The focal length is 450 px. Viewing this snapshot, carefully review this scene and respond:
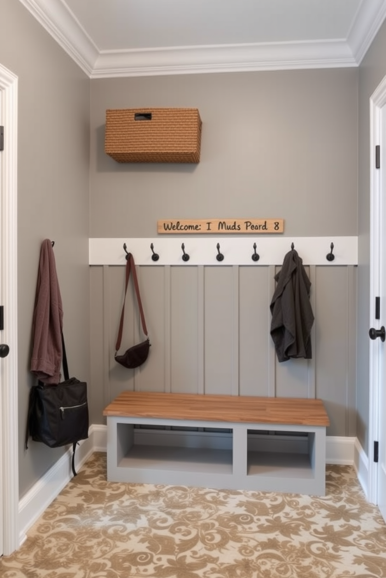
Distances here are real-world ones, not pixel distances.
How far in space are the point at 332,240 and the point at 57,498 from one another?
2.12 m

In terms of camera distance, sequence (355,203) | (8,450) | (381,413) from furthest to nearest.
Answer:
(355,203), (381,413), (8,450)

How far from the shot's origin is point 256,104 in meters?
2.76

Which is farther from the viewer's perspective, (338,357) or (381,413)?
(338,357)

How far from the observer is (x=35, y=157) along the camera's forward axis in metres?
2.17

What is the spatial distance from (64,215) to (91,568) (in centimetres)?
172

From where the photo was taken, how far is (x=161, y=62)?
2.75 metres

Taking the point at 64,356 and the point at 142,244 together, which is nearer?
the point at 64,356

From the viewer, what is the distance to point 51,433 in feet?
6.88

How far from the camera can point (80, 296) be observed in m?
2.76

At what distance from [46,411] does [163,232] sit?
1.29m

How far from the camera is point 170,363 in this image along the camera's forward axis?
2.86 metres

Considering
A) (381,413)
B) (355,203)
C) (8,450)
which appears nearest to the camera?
(8,450)

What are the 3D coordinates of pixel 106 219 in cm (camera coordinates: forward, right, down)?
(290, -56, -45)

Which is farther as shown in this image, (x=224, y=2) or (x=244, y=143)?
(x=244, y=143)

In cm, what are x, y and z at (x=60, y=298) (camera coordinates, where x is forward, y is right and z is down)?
(230, -68, 5)

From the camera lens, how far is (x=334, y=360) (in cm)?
274

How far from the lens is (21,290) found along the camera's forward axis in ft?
6.68

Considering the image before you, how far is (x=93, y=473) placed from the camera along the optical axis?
2.63 meters

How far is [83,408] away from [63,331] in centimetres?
45

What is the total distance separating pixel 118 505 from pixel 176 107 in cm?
232

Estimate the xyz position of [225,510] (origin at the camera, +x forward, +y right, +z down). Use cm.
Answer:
(224, 16, 111)

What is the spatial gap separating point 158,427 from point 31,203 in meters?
1.63
